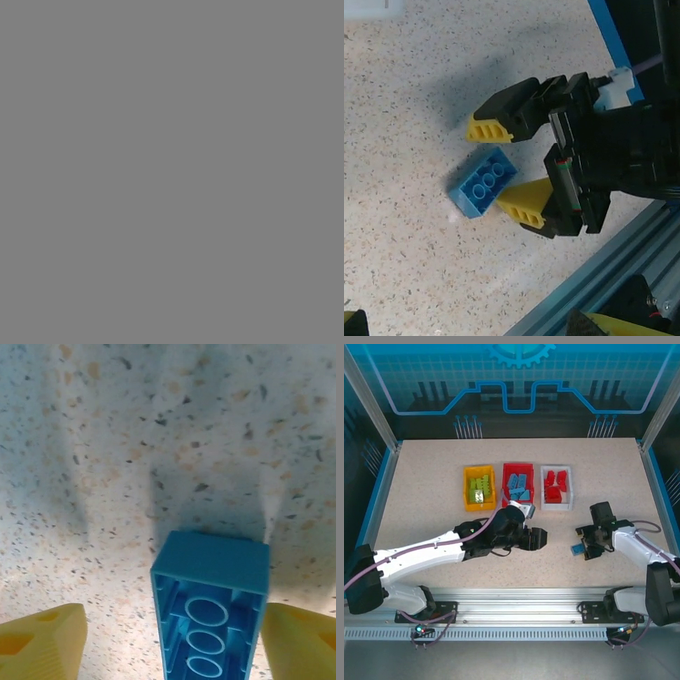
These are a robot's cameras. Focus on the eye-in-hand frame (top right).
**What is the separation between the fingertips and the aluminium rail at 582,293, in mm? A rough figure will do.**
approximately 325 mm

